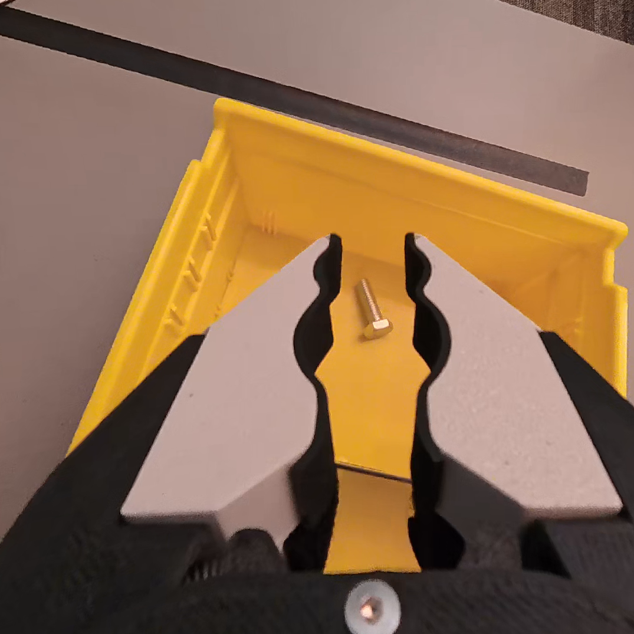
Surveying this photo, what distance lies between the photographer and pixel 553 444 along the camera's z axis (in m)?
0.070

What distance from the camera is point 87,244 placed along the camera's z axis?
0.304m

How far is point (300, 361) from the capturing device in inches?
3.61

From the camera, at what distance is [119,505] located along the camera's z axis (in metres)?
0.071

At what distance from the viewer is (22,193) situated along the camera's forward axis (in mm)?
308

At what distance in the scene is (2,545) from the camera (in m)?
0.069

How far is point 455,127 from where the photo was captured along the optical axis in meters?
0.348
